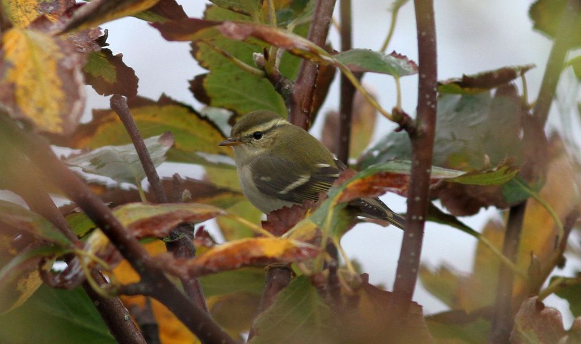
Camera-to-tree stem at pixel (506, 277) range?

61.0 centimeters

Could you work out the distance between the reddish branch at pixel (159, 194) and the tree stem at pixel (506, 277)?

20.2 centimeters

